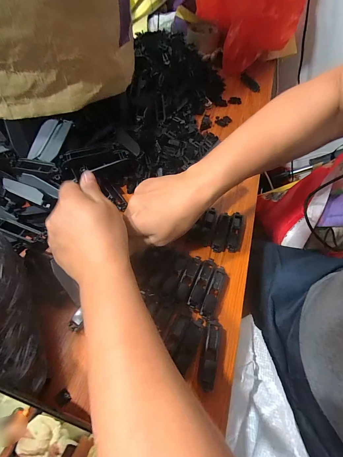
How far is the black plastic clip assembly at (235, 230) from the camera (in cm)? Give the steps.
Opposite edges: (238, 213), (232, 252)
Real size ≈ 6.1 cm
Size in the image = √((238 − 232)² + (252 − 213)²) = 39 px
Focal length ≈ 230 px
Distance from the camera = focal length × real size ÷ size in the image = 230 × 6.1 ÷ 39 = 36.0 cm
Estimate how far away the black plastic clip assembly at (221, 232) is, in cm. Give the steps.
Opposite edges: (226, 213), (216, 252)
Real size ≈ 6.1 cm
Size in the image = √((226 − 216)² + (252 − 213)²) = 40 px
Distance from the camera = focal length × real size ÷ size in the image = 230 × 6.1 ÷ 40 = 35.1 cm
